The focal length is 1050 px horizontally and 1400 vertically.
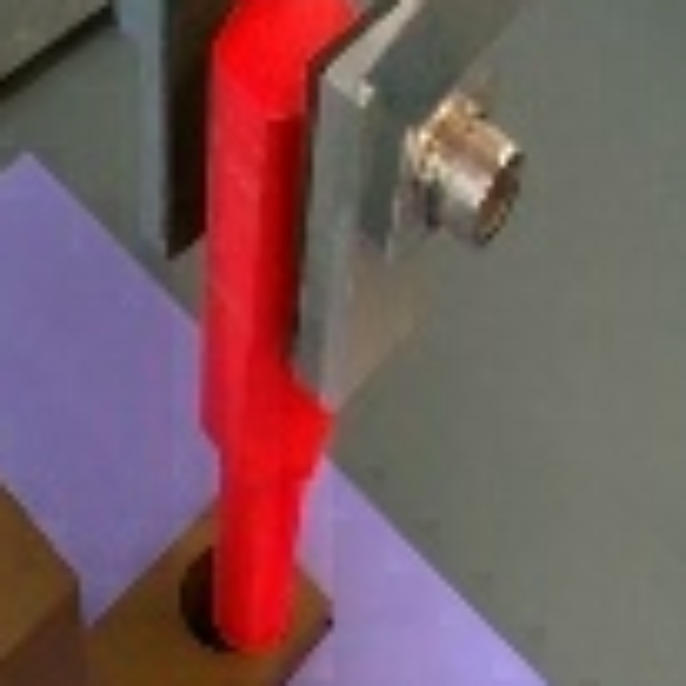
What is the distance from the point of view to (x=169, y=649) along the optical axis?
0.198m

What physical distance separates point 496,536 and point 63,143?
0.181 m

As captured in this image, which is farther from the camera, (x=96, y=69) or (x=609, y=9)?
(x=609, y=9)

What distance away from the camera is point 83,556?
0.712ft

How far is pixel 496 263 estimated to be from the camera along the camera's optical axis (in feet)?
1.180

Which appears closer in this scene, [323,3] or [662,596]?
[323,3]

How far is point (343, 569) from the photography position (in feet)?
0.738

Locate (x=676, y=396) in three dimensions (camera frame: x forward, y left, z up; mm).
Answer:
(339, -102, -13)

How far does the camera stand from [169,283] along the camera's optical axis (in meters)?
0.337

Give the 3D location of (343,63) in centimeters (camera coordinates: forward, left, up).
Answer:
(12.2, 0.0, 2.4)

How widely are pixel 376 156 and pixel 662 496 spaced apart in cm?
22.1

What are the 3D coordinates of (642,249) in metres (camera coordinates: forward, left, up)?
(0.371, -0.100, 0.023)

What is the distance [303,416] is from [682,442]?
0.197 metres

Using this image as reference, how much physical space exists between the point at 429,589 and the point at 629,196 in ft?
0.640

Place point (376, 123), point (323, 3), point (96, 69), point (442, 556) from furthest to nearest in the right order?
point (96, 69) → point (442, 556) → point (323, 3) → point (376, 123)

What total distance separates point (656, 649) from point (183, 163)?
19.5cm

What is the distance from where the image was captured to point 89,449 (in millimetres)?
232

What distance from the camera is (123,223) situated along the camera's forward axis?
1.140 ft

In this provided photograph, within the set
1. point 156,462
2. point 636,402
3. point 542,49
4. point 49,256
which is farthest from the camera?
point 542,49

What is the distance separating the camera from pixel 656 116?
41.0 cm

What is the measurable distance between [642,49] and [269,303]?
1.046 ft

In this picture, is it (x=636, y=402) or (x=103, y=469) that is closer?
(x=103, y=469)

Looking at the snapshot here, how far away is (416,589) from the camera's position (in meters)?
0.225
